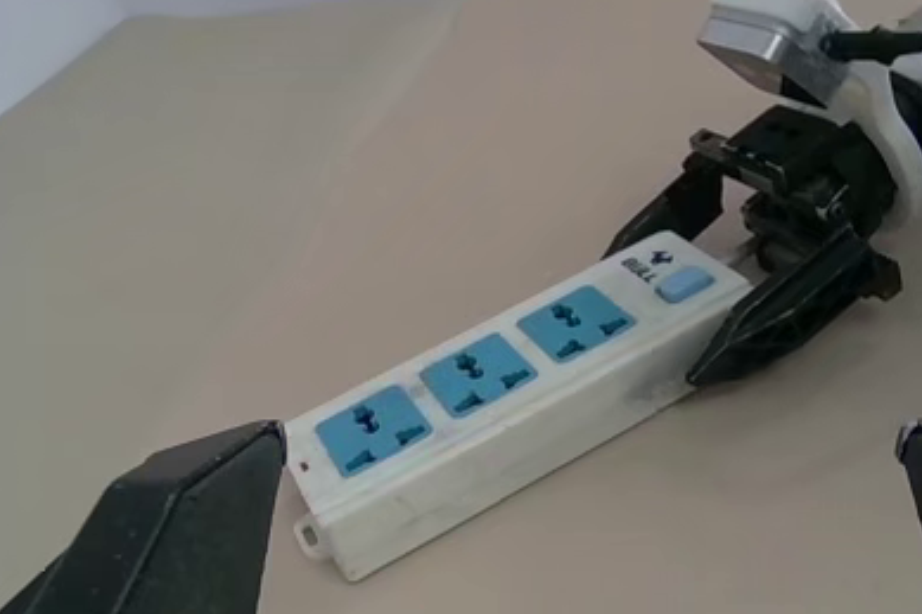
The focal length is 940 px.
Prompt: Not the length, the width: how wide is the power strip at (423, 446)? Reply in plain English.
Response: To grasp the power strip at (423, 446), the gripper must open about 60 mm.

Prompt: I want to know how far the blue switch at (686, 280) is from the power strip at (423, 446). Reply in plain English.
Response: The blue switch at (686, 280) and the power strip at (423, 446) sit about 112 mm from each other.

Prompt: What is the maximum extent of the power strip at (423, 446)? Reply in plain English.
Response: The estimate for the length of the power strip at (423, 446) is 171 mm.

